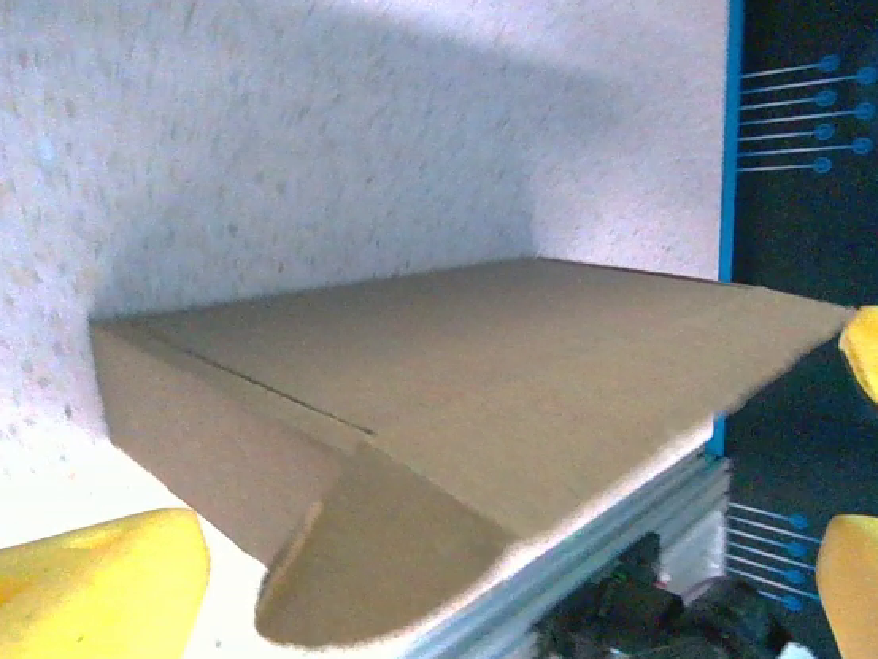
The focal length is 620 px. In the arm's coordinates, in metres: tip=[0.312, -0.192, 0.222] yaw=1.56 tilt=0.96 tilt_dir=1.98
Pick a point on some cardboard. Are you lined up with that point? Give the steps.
Cardboard: at (394, 439)
Going straight down, the gripper lands at: (53, 363)
Offset right in the picture ~ 0.021 m
Offset up in the picture ~ 0.001 m
Picture right, in the arm's axes = (cos(yaw), sin(yaw)) = (cos(1.56), sin(1.56)) = (0.011, 1.000)
Picture up, in the arm's axes = (-sin(yaw), cos(yaw)) = (-1.000, 0.011)
Move = offset right * picture right + offset up * picture up = 0.021 * (0.011, 1.000) + 0.001 * (-1.000, 0.011) = (-0.001, 0.021) m
Target = tip + move = (0.312, -0.192) + (-0.001, 0.021) = (0.311, -0.171) m
Length of the move = sqrt((-0.001)**2 + 0.021**2) = 0.021 m
Lined up (within 0.02 m)? 0.021 >= 0.02, so no
